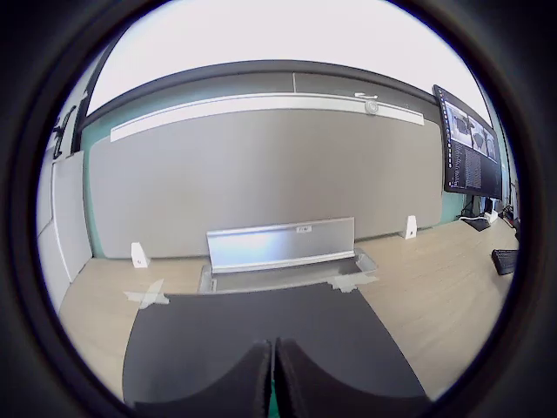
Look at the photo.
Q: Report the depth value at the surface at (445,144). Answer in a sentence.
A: In this image, the depth of the surface at (445,144) is roughly 50.2 cm.
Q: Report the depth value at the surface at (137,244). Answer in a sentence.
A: In this image, the depth of the surface at (137,244) is roughly 47.8 cm.
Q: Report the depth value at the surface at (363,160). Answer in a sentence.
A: In this image, the depth of the surface at (363,160) is roughly 49.5 cm.
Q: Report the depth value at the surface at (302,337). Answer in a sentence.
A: In this image, the depth of the surface at (302,337) is roughly 29.9 cm.
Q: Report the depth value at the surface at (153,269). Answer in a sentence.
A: In this image, the depth of the surface at (153,269) is roughly 47.5 cm.
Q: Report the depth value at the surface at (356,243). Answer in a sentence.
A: In this image, the depth of the surface at (356,243) is roughly 57.5 cm.
